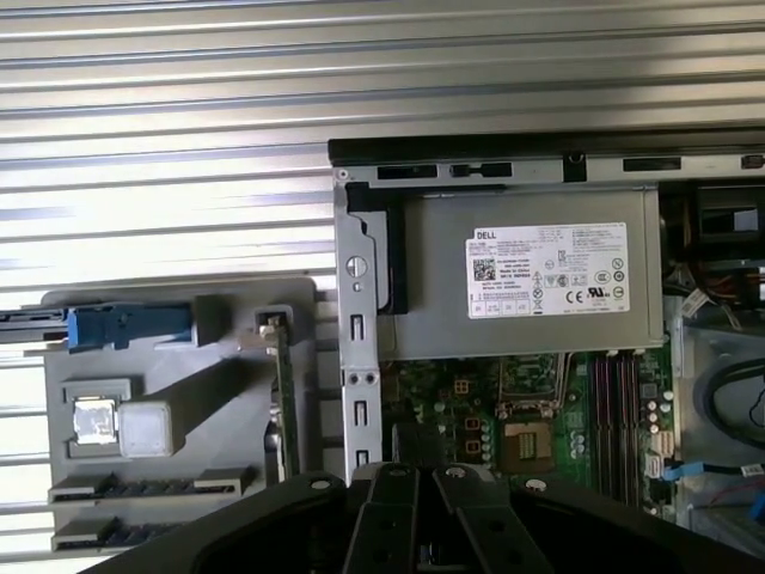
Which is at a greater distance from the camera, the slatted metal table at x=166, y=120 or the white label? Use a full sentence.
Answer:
Of the slatted metal table and the white label, the one farther from the camera is the slatted metal table.
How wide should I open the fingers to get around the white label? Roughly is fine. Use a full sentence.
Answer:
The real width of the white label is roughly 4 cm.
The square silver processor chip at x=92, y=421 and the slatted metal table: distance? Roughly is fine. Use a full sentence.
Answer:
Measured in 3D, the distance from the square silver processor chip to the slatted metal table is 24 cm.
